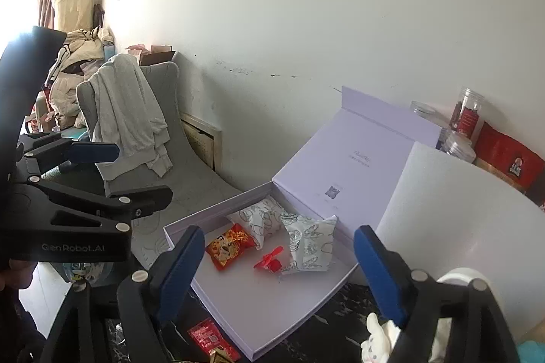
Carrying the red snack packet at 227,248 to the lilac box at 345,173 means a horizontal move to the right in the frame.
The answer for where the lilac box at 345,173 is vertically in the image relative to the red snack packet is up.
